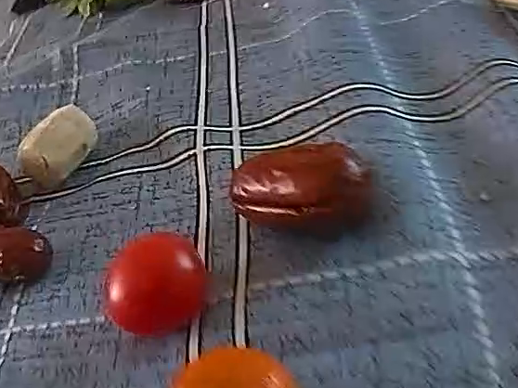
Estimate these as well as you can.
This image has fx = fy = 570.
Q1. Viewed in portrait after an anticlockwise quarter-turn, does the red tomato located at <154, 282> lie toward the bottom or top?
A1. bottom

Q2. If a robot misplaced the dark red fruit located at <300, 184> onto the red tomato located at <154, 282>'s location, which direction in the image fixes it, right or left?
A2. right

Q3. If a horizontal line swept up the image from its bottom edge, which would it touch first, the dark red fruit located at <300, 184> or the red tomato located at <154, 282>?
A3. the red tomato

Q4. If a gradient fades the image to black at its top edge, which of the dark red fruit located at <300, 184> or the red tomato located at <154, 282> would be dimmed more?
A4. the dark red fruit

